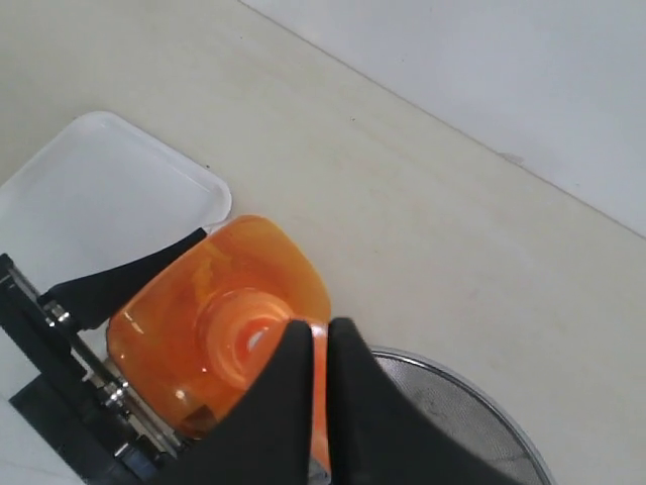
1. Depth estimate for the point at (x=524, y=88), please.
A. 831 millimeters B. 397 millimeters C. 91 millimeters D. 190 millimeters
B
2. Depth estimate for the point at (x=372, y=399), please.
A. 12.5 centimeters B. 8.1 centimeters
B
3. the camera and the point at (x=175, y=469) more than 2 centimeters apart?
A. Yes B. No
A
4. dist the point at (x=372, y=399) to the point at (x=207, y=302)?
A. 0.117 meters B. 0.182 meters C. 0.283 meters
B
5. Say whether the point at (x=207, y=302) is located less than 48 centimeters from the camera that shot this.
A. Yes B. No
A
